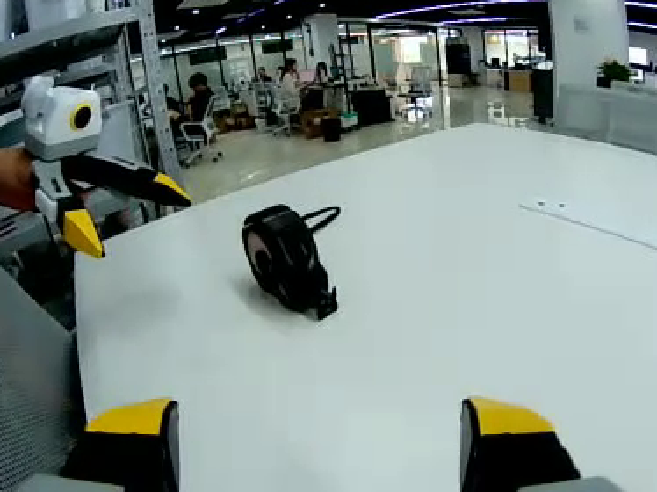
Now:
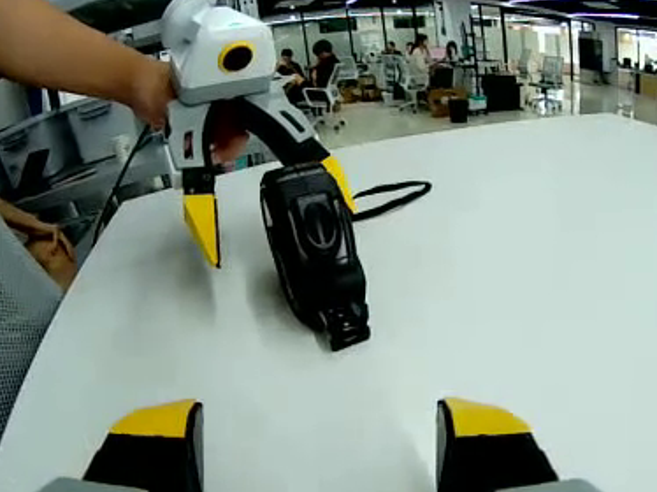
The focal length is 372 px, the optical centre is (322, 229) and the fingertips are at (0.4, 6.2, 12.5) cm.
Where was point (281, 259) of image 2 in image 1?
[272, 271]
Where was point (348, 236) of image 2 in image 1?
[314, 249]
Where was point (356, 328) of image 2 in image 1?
[330, 303]
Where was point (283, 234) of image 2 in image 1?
[275, 253]
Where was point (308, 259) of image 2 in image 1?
[293, 265]
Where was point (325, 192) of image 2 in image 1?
[297, 222]
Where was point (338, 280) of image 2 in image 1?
[313, 276]
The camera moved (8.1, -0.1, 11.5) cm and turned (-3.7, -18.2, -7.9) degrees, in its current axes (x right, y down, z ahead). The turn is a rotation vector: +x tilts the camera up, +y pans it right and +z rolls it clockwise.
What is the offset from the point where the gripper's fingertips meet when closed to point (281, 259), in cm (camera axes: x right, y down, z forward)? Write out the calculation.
Same point in image 1: (272, 271)
Lens distortion: small
With the camera's turn undone = (272, 271) rotated by (3.7, 18.2, 7.9) degrees = (387, 248)
Parallax in x = 387 - 281 = 106 px
Pixels from centre = 387 - 322 = 65 px
Depth = (focal length * move right - pixels from centre * move ahead) / parallax = (372 * 8.1 - 65 * 11.5) / 106 = (3013.2 - 747.5) / 106 = 2265.7 / 106 = 21.4 cm
Right of the camera = (x - centre x) * depth / focal length = (281 - 322) * 21.4 / 372 = -2.4 cm
Down from the camera = (y - centre y) * depth / focal length = (259 - 229) * 21.4 / 372 = 1.7 cm
From the fingertips = (right, down, depth) - fingertips = (-2.4, 1.7, 21.4) - (0.4, 6.2, 12.5) = (-2.8, -4.5, 8.9) cm
Would the fingertips close on that exact spot? no
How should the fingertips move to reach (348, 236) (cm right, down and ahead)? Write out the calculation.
Same point in image 1: (314, 249)
Lens distortion: small
With the camera's turn undone = (314, 249) rotated by (3.7, 18.2, 7.9) degrees = (434, 232)
Parallax in x = 434 - 348 = 86 px
Pixels from centre = 434 - 322 = 112 px
Depth = (focal length * move right - pixels from centre * move ahead) / parallax = (372 * 8.1 - 112 * 11.5) / 86 = (3013.2 - 1288) / 86 = 1725.2 / 86 = 20.1 cm
Right of the camera = (x - centre x) * depth / focal length = (348 - 322) * 20.1 / 372 = 1.4 cm
Down from the camera = (y - centre y) * depth / focal length = (236 - 229) * 20.1 / 372 = 0.4 cm
From the fingertips = (right, down, depth) - fingertips = (1.4, 0.4, 20.1) - (0.4, 6.2, 12.5) = (1.0, -5.8, 7.6) cm
Would the fingertips close on that exact spot? no
